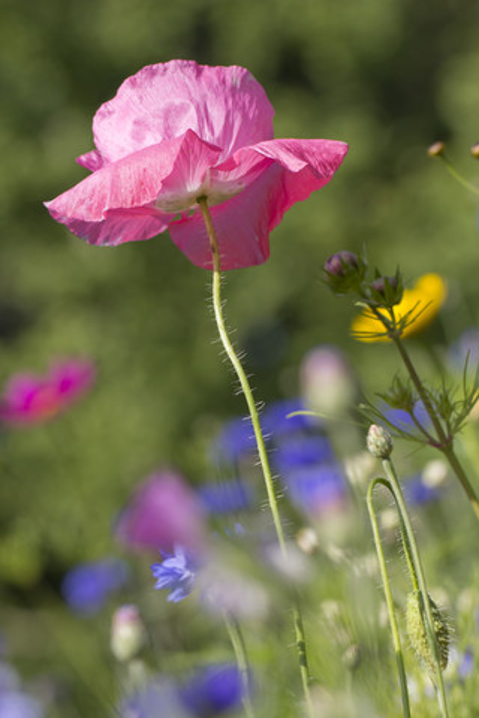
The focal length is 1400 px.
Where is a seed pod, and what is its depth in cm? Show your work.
Pixel: (421, 633)
Edge pixels: (412, 591), (442, 669)
Span in pixels = sqrt((442 - 412)**2 + (669 - 591)**2) = 84 px
Real span ~ 1.7 cm
Depth = focal length * real span / span in pixels = 1400 * 1.7 / 84 = 28.3 cm
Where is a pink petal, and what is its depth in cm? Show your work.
Pixel: (183, 109)
Edge pixels: (93, 120), (268, 100)
Span in pixels = sqrt((268 - 93)**2 + (120 - 100)**2) = 176 px
Real span ~ 4.1 cm
Depth = focal length * real span / span in pixels = 1400 * 4.1 / 176 = 32.6 cm
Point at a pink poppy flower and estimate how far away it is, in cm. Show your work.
Pixel: (193, 162)
Edge pixels: (47, 204), (343, 156)
Span in pixels = sqrt((343 - 47)**2 + (204 - 156)**2) = 300 px
Real span ~ 7.0 cm
Depth = focal length * real span / span in pixels = 1400 * 7.0 / 300 = 32.7 cm
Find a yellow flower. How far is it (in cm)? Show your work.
Pixel: (412, 302)
Edge pixels: (355, 337), (445, 287)
Span in pixels = sqrt((445 - 355)**2 + (337 - 287)**2) = 103 px
Real span ~ 3.6 cm
Depth = focal length * real span / span in pixels = 1400 * 3.6 / 103 = 48.9 cm
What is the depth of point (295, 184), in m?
0.334
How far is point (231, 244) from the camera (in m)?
0.341
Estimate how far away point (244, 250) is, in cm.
34.1
